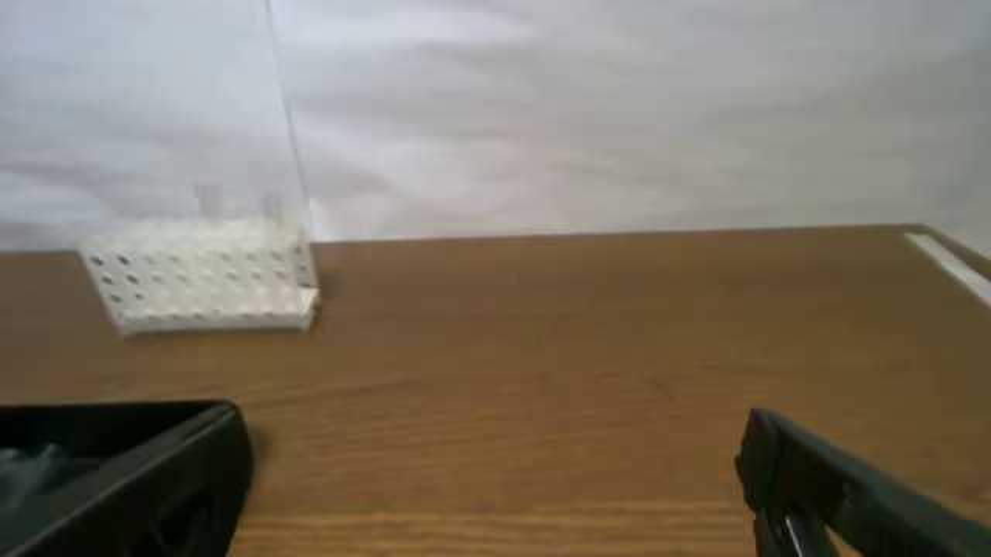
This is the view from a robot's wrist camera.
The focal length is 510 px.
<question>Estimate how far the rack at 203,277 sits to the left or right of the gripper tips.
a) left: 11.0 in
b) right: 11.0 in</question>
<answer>a)</answer>
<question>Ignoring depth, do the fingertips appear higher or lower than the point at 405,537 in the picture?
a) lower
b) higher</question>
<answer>b)</answer>
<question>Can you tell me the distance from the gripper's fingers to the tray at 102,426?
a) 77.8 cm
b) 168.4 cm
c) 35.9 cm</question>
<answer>c)</answer>
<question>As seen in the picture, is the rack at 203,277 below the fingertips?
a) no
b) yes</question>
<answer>a)</answer>
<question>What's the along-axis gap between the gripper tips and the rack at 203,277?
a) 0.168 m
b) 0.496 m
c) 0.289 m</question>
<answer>c)</answer>
